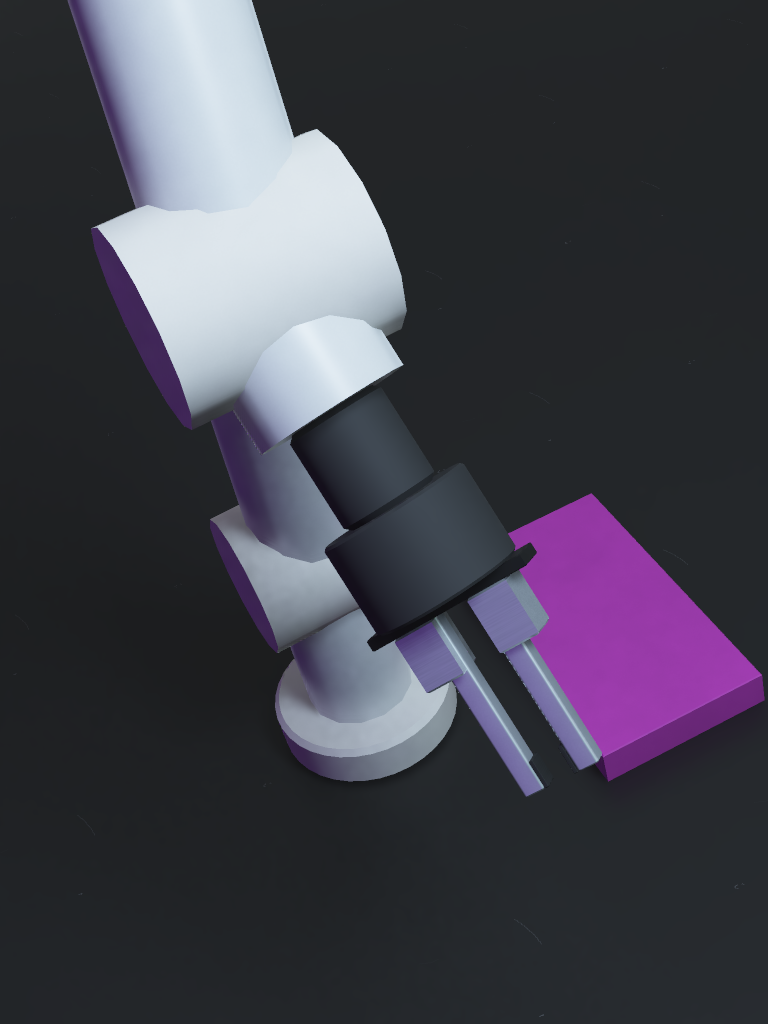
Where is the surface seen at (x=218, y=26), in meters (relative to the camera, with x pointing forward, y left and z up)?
(0.681, 0.070, 0.205)

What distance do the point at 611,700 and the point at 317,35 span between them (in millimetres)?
1242

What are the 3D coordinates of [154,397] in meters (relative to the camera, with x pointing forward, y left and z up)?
(1.561, 0.222, 0.111)

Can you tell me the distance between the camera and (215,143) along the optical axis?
0.68m

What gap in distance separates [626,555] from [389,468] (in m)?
0.54

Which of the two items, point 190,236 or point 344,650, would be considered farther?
point 344,650

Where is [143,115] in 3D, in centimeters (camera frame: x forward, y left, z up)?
(68.5, 10.2, 16.8)

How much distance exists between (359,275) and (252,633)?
629mm

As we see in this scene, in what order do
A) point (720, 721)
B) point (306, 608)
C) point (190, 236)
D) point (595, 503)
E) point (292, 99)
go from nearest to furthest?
point (190, 236)
point (306, 608)
point (720, 721)
point (595, 503)
point (292, 99)

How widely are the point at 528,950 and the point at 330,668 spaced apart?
9.07 inches

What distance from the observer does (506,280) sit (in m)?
1.58

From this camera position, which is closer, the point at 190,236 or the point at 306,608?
the point at 190,236

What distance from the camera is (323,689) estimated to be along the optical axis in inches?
44.45

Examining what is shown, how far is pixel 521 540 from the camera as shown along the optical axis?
1.26m

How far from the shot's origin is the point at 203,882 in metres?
1.11

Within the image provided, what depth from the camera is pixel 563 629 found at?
1178mm

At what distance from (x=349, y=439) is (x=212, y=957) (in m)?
0.49

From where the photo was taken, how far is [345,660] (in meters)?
1.10

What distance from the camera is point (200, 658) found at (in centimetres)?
128.0

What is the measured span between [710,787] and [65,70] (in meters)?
1.49

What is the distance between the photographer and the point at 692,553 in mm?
1245

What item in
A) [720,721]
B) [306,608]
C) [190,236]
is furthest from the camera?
[720,721]

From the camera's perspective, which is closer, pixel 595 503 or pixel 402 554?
pixel 402 554
